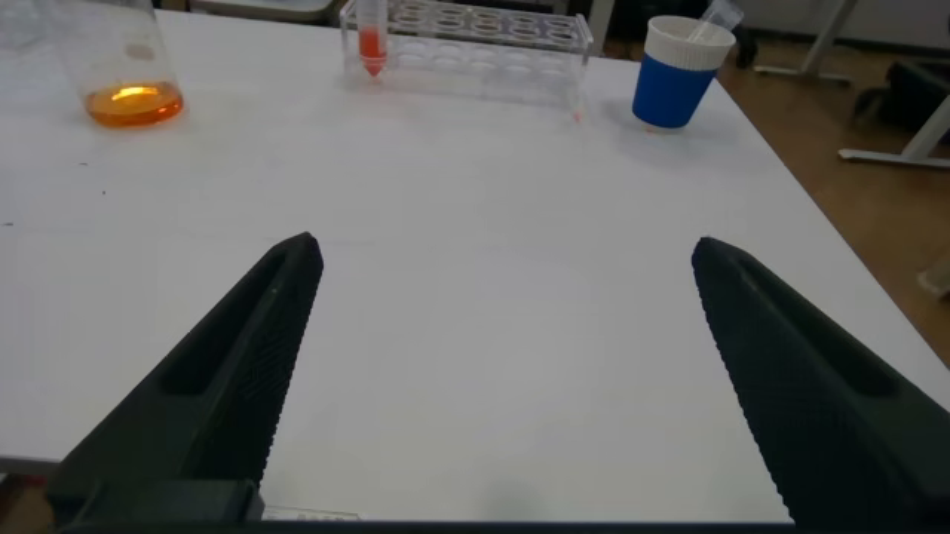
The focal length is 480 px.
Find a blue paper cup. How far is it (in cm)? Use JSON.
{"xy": [680, 64], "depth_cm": 43.2}
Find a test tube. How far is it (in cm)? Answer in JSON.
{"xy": [371, 42], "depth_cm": 46.4}
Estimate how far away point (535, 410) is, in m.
0.252
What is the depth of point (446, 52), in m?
0.475
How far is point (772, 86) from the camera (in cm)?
256.6
